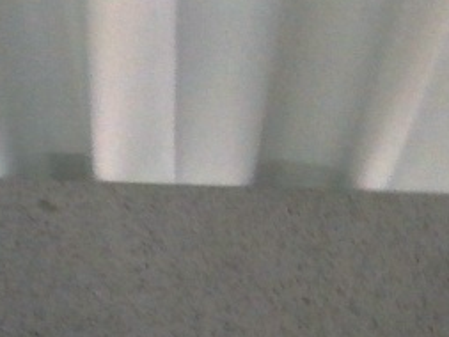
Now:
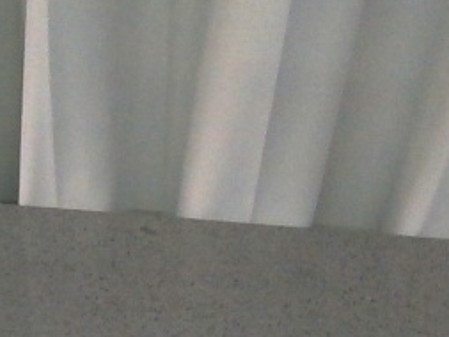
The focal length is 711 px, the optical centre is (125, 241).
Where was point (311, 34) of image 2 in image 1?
out of view
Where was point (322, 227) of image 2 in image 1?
[263, 184]
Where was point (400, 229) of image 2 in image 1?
[363, 179]
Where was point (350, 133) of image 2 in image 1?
[293, 74]
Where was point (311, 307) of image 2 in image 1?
[226, 319]
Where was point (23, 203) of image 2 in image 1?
out of view
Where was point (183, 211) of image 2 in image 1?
[96, 168]
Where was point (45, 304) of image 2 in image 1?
out of view
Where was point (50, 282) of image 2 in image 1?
out of view
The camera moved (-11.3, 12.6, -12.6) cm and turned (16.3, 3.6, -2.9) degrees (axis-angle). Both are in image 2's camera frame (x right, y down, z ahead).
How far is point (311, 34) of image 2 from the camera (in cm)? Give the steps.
Same point in image 1: out of view, so can't triangulate
Depth ~ 54.7 cm
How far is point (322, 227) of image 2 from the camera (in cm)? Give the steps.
Same point in image 1: (263, 184)
Lens distortion: small
With the camera's turn undone = (263, 184) rotated by (-16.3, -3.6, 2.9) degrees = (217, 394)
Disparity in y = 394 - 227 = 167 px
Pixels from centre = 394 - 241 = 153 px
Depth = (focal length * move down - pixels from centre * move ahead) / disparity = (711 * 12.6 - 153 * (-12.6)) / 167 = (8958.6 - (-1927.8)) / 167 = 10886.4 / 167 = 65.2 cm
